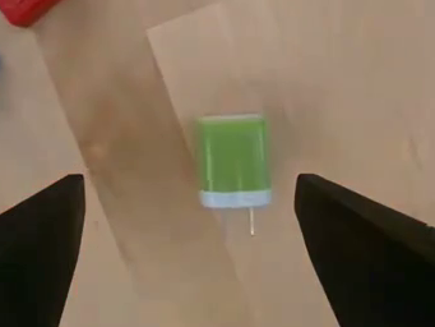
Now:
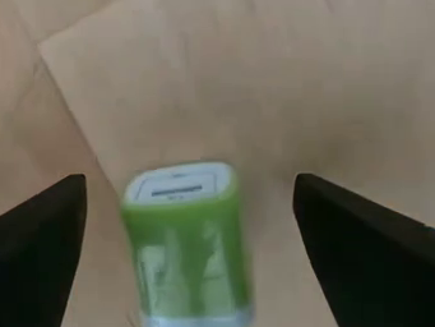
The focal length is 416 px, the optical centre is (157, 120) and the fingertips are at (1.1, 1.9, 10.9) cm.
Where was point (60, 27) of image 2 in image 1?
[162, 20]
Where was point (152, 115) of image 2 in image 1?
[213, 84]
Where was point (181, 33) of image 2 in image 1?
[237, 35]
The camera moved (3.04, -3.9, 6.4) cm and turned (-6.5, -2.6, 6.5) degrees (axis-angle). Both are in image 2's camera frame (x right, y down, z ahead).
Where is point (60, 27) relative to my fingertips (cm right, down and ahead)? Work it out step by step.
In image 1: (162, 20)
Lens distortion: small
Corrected for the turn = (162, 20) rotated by (6.5, 2.6, -6.5) degrees = (167, -33)
Shift in x = 167 - 60 = 107 px
Pixels from centre = 167 - 157 = 10 px
Depth = (focal length * move right - pixels from centre * move ahead) / shift = (416 * 3.04 - 10 * 6.4) / 107 = (1264.64 - 64) / 107 = 1200.64 / 107 = 11.2 cm
Right of the camera = (x - centre x) * depth / focal length = (60 - 157) * 11.2 / 416 = -2.6 cm
Down from the camera = (y - centre y) * depth / focal length = (27 - 120) * 11.2 / 416 = -2.5 cm
From the fingertips = (right, down, depth) - fingertips = (-2.6, -2.5, 11.2) - (1.1, 1.9, 10.9) = (-3.7, -4.4, 0.3) cm
Would the fingertips close on that exact spot? no
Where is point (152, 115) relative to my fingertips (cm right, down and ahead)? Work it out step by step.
In image 1: (213, 84)
Lens distortion: small
Corrected for the turn = (213, 84) rotated by (6.5, 2.6, -6.5) degrees = (226, 28)
Shift in y = 28 - 115 = -87 px
Pixels from centre = 28 - 120 = -92 px
Depth = (focal length * move down - pixels from centre * move ahead) / shift = (416 * (-3.9) - (-92) * 6.4) / (-87) = (-1622.4 - (-588.8)) / (-87) = -1033.6 / (-87) = 11.9 cm
Right of the camera = (x - centre x) * depth / focal length = (152 - 157) * 11.9 / 416 = -0.1 cm
Down from the camera = (y - centre y) * depth / focal length = (115 - 120) * 11.9 / 416 = -0.1 cm
From the fingertips = (right, down, depth) - fingertips = (-0.1, -0.1, 11.9) - (1.1, 1.9, 10.9) = (-1.2, -2.0, 1.0) cm
Would the fingertips close on that exact spot? no
